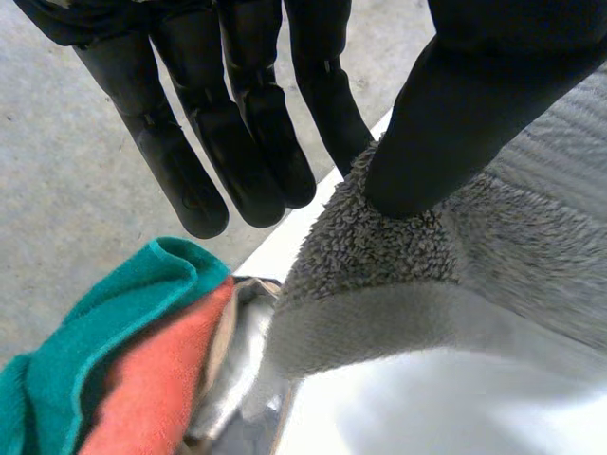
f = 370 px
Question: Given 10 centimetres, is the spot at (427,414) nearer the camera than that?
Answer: no

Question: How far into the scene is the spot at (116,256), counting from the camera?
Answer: about 56.3 centimetres

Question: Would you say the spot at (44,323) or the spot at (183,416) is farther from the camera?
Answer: the spot at (44,323)

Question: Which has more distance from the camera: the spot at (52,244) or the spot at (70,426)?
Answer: the spot at (52,244)

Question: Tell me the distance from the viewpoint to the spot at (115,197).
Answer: about 55.1 centimetres

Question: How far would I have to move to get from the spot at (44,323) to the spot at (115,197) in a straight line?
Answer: about 21.0 centimetres

